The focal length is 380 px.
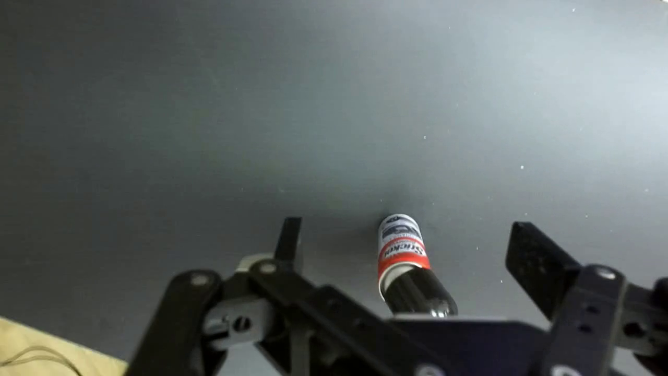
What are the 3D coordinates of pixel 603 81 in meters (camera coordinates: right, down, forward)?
(0.299, -0.121, 0.429)

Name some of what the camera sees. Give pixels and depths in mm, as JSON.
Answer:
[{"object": "can", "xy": [402, 245], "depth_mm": 393}]

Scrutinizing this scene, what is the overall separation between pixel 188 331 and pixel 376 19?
0.42 meters

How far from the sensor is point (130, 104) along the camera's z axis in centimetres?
49.5

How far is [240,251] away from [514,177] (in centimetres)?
36.9

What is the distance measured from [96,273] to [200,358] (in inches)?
23.00

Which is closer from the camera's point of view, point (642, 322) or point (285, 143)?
point (642, 322)

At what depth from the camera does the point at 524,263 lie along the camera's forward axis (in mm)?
146

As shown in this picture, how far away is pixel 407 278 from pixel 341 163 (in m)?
0.19

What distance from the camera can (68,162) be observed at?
52.5 centimetres

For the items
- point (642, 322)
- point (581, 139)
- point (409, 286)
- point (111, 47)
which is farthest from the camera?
point (111, 47)

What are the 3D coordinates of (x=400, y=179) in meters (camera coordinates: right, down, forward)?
(0.080, -0.013, 0.480)

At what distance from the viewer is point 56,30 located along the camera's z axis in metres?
0.48

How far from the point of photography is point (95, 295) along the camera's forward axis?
57.4cm

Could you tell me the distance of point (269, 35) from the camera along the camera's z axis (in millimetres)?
455

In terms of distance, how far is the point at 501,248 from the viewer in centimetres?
48.8

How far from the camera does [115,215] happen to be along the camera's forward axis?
1.762 ft

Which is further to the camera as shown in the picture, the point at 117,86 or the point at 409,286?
the point at 117,86
